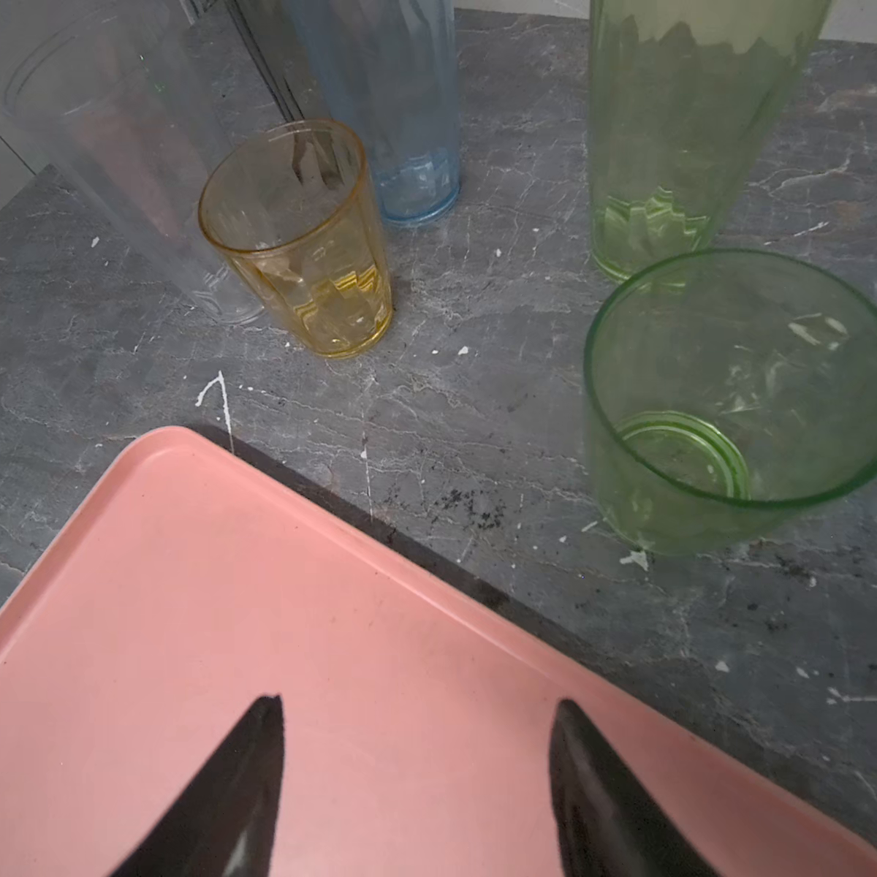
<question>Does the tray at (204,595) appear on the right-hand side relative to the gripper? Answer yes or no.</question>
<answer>no</answer>
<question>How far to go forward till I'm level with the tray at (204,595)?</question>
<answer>Estimated 13 cm.</answer>
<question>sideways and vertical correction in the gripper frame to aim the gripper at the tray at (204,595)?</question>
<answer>Move 10 cm left and 9 cm down.</answer>
